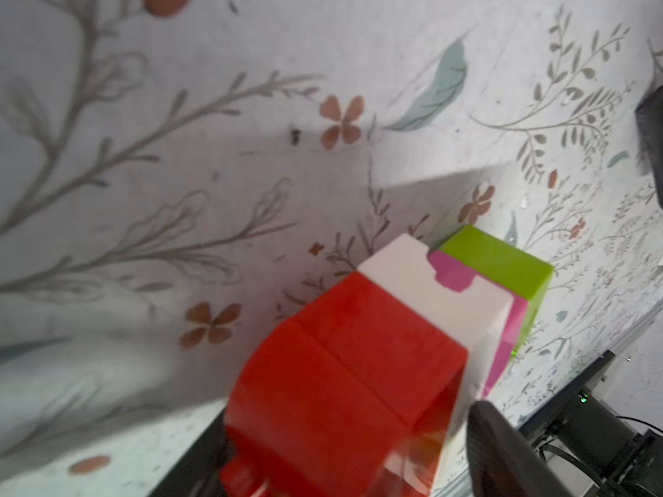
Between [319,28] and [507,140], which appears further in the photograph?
[507,140]

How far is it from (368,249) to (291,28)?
0.05 m

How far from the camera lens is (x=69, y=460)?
0.08 metres

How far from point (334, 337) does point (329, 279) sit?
0.02 metres

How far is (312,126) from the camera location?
7.0 centimetres

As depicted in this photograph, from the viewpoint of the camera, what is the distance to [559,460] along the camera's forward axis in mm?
404

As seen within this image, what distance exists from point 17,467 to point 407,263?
89 millimetres

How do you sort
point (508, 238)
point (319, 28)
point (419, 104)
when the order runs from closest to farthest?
point (319, 28) < point (419, 104) < point (508, 238)

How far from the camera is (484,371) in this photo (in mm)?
91

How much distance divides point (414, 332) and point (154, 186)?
5.7 cm

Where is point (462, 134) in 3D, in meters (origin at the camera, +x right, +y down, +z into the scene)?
(0.036, -0.030, 0.094)

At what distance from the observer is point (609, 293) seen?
10.97 inches

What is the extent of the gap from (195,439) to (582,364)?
0.43 meters

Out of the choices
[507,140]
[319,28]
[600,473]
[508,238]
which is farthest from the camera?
[600,473]

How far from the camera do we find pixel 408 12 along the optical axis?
67 millimetres

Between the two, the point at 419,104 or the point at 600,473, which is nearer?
the point at 419,104

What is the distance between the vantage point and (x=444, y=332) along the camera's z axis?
7.8cm

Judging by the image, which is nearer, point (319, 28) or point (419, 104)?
point (319, 28)

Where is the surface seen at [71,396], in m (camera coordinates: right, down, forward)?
(-0.049, 0.026, 0.076)

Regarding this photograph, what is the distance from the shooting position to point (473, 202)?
4.46 inches

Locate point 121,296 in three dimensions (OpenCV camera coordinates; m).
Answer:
(-0.037, 0.008, 0.070)

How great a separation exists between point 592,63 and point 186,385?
15.0 cm

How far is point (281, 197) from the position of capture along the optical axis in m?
0.07
